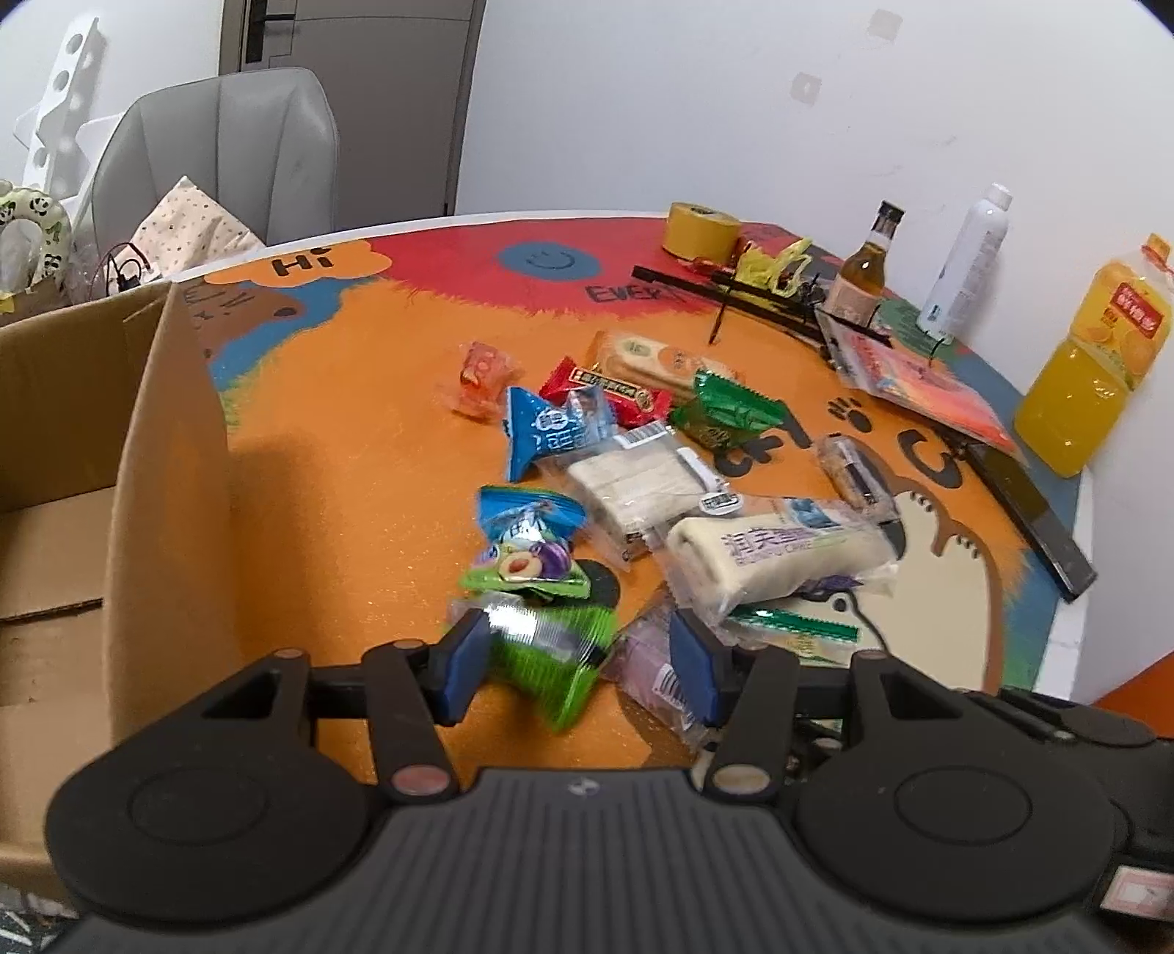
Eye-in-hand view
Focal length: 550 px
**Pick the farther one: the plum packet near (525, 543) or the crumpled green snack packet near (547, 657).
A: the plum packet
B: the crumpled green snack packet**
A

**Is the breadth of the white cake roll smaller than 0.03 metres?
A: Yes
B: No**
B

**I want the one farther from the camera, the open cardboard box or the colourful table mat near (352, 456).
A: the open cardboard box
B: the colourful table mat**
B

